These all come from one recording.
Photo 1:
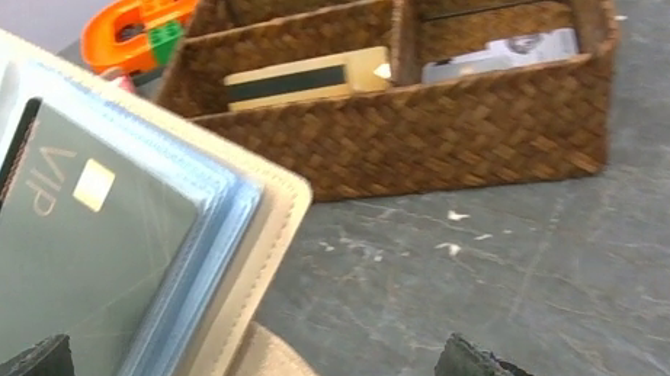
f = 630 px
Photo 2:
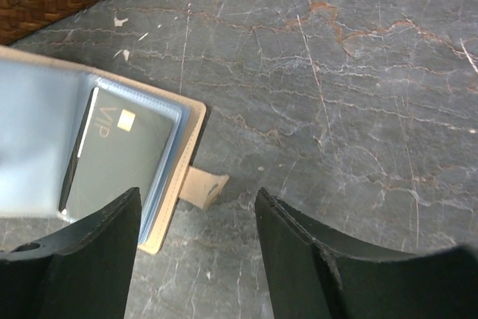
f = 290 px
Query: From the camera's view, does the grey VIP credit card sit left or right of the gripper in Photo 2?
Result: left
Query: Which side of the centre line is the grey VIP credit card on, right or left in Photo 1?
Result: left
